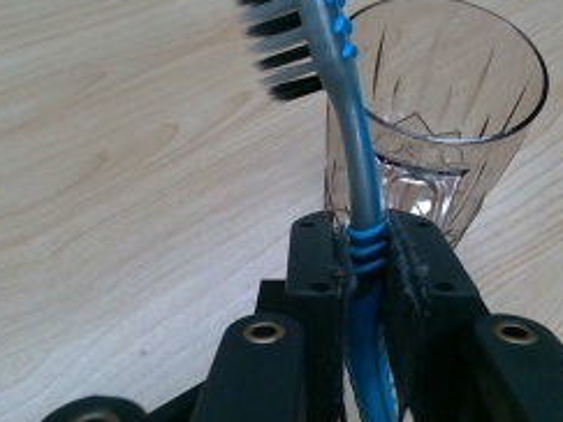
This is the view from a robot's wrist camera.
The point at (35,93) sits 12 in from the camera.
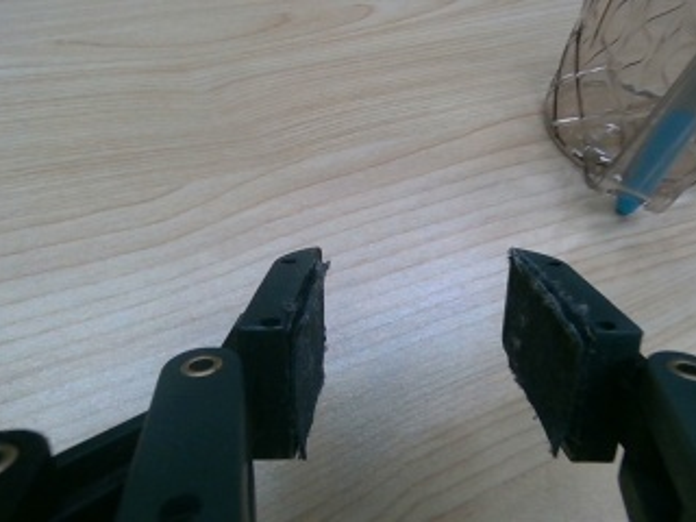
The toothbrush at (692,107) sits 4 in from the camera.
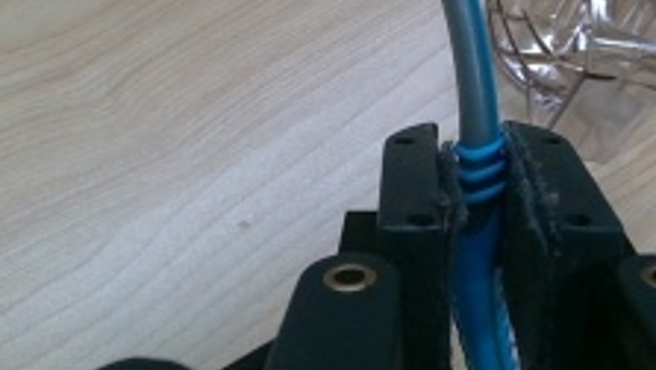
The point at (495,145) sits 4 in from the camera.
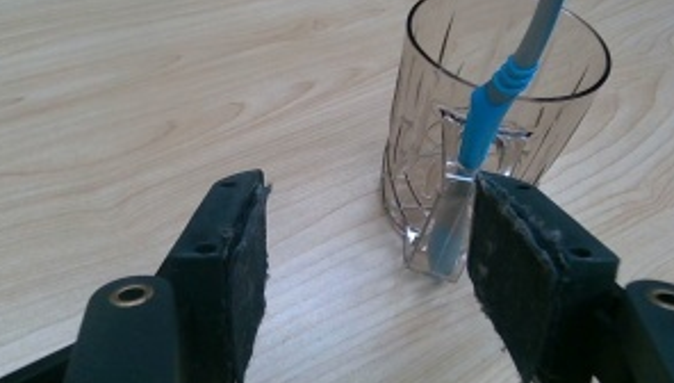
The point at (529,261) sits 3 in from the camera.
